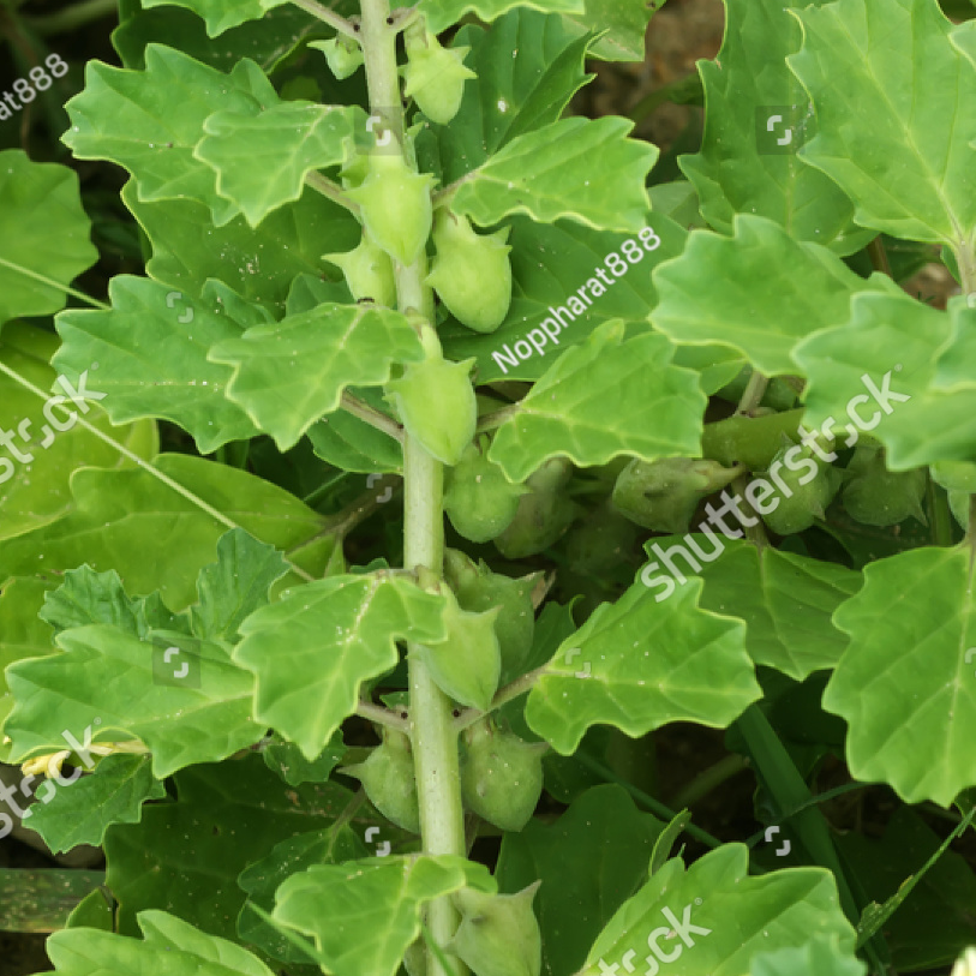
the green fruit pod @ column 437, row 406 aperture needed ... 1.3 centimeters
